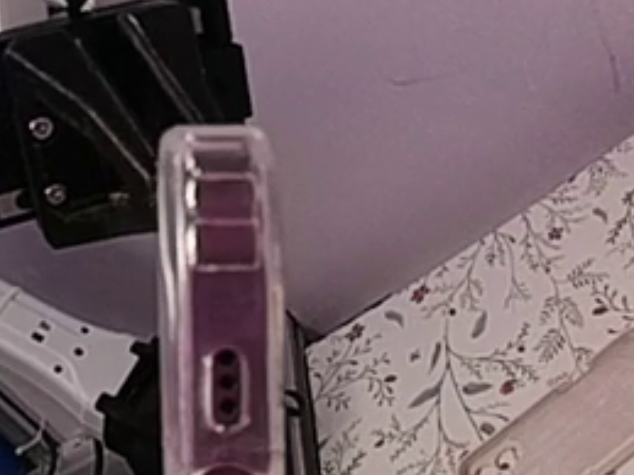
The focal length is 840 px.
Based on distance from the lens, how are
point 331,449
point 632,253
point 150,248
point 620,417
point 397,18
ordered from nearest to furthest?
point 620,417 < point 632,253 < point 331,449 < point 397,18 < point 150,248

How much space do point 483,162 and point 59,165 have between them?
21.64 inches

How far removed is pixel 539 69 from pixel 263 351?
26.48 inches

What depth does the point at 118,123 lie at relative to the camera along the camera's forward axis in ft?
0.69

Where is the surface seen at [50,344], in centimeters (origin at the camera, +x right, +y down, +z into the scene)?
(-17.5, 7.3, 53.2)

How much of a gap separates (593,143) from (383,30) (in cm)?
23.0

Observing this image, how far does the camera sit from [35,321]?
53.8 centimetres

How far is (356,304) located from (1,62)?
59.2 centimetres

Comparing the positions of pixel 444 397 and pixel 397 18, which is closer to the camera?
pixel 444 397

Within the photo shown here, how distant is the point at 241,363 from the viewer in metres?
0.07

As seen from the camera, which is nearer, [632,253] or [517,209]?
[632,253]

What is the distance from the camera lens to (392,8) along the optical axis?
0.66 meters

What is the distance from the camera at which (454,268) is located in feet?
2.25

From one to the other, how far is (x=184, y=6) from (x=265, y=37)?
1.400 ft

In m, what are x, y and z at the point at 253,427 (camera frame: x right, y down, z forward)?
(-0.006, 0.017, 0.075)

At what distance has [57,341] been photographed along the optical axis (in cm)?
53.4

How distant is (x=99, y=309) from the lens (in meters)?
0.73

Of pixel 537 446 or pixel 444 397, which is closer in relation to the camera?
pixel 537 446

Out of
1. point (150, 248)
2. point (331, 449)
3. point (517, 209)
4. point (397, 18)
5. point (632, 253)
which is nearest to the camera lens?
point (632, 253)

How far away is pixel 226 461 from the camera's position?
0.07m

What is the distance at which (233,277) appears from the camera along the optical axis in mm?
75

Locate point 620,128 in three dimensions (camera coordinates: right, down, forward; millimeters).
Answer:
(283, -94, 737)
